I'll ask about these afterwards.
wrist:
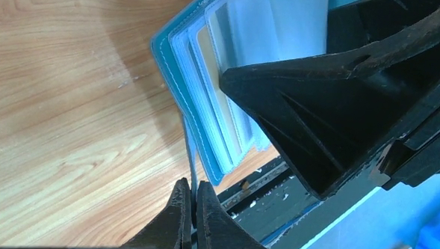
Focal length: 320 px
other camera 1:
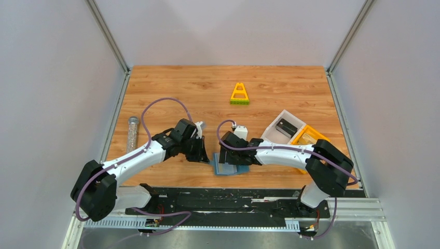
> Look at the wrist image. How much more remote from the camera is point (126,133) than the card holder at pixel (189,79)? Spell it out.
Three centimetres
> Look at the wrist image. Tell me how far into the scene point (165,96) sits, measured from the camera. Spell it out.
Twenty centimetres
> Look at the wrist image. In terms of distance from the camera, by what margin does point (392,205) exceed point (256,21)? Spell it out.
Thirty-one centimetres
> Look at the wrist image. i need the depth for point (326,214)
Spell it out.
Thirty-eight centimetres
